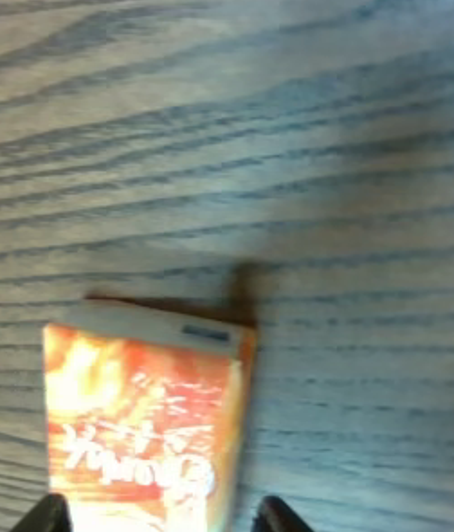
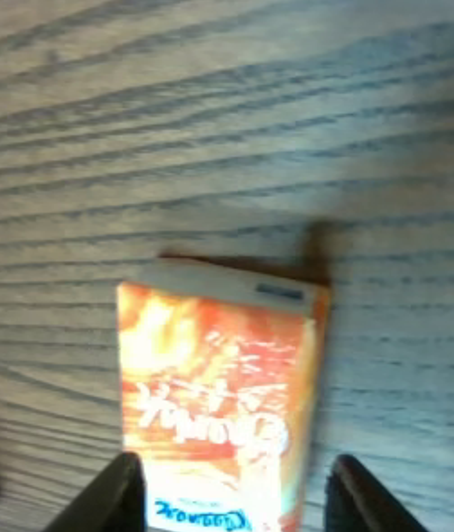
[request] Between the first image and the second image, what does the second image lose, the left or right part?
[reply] right
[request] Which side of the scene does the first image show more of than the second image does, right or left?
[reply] right
